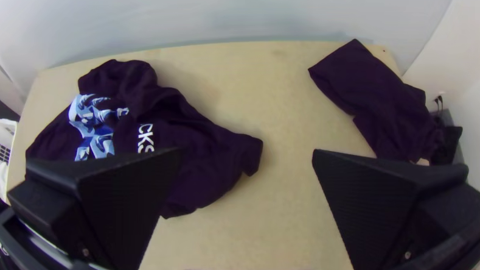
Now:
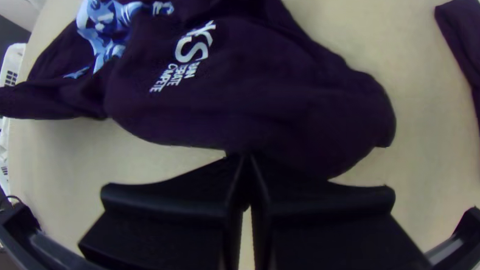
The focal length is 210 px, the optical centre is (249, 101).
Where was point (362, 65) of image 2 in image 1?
[247, 128]
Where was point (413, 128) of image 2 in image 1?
[289, 160]
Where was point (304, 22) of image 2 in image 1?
[207, 109]
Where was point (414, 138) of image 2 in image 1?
[292, 166]
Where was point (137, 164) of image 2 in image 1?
hidden
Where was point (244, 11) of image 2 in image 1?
[168, 111]
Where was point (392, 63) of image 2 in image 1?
[268, 122]
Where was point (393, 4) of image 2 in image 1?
[271, 79]
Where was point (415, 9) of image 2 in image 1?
[291, 76]
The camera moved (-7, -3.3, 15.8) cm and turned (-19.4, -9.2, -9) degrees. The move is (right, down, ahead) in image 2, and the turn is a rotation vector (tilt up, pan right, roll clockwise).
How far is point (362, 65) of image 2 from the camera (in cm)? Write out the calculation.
In image 1: (247, 128)
Lens distortion: too large to triangulate
Estimated depth ≈ 20.5 cm
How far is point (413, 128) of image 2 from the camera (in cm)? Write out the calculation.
In image 1: (289, 160)
Lens distortion: too large to triangulate
Estimated depth ≈ 18.3 cm
